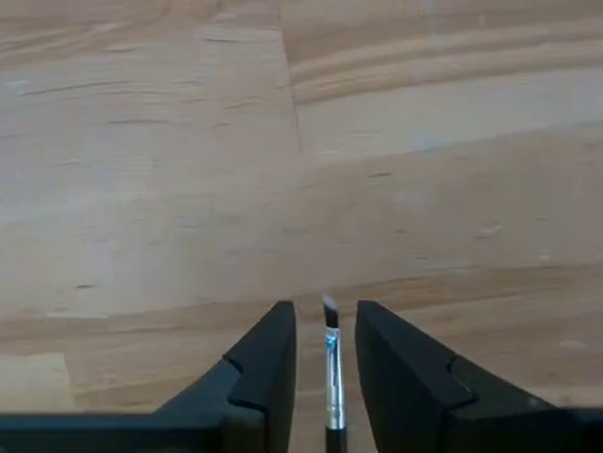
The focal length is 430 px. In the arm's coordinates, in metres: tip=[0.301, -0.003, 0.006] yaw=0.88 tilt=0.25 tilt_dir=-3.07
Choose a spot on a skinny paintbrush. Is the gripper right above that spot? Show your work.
Skinny paintbrush: at (331, 389)
Spot straight below the gripper: (337, 294)
Gap right in the picture: about -0.001 m
Gap up in the picture: about -0.030 m
Picture right, in the arm's axes = (cos(yaw), sin(yaw)) = (cos(0.88), sin(0.88)) = (0.637, 0.771)
Picture up, in the arm's axes = (-sin(yaw), cos(yaw)) = (-0.771, 0.637)
Move = gap right * picture right + gap up * picture up = -0.001 * (0.637, 0.771) + (-0.030) * (-0.771, 0.637) = (0.022, -0.020) m
Target = tip + move = (0.301, -0.003) + (0.022, -0.020) = (0.323, -0.023) m
Length of the move = sqrt(0.022^2 + (-0.020)^2) = 0.030 m
Lined up (within 0.02 m)? 0.030 >= 0.02, so no
